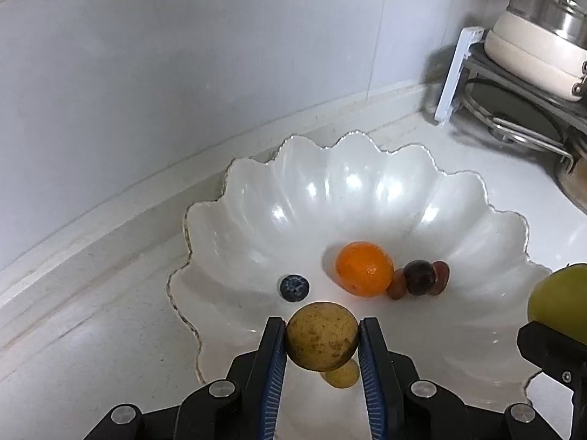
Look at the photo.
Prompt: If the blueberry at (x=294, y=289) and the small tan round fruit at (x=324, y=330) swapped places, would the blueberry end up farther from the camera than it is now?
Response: no

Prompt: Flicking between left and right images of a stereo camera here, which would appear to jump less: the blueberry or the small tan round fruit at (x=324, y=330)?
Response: the blueberry

